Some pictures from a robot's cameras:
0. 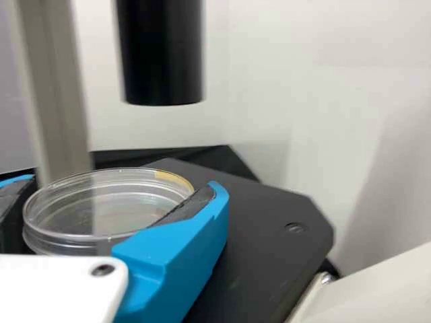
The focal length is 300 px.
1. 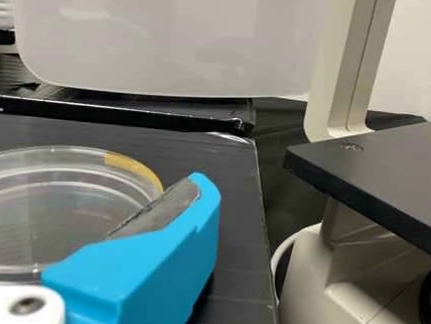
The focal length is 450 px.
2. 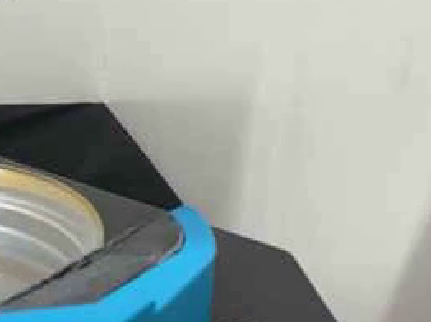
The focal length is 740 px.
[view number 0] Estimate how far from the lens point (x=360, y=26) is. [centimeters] 36.1 cm
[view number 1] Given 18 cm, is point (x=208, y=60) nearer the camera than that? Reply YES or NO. NO
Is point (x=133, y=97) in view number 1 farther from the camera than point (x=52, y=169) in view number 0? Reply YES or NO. YES
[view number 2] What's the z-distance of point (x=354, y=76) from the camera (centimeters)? 43.3 cm
